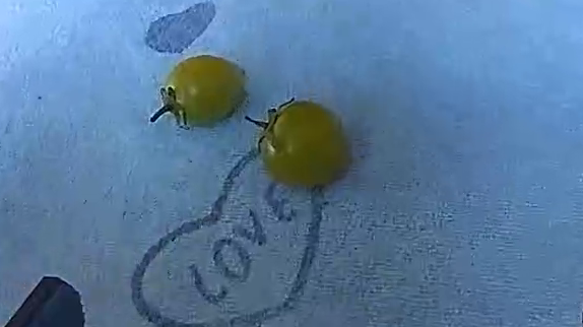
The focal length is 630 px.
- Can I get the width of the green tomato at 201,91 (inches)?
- 1.2 in
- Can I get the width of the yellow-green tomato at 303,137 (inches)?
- 1.1 in
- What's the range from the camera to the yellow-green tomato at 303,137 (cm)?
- 20.9 cm
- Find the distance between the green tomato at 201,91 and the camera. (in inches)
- 9.3 in
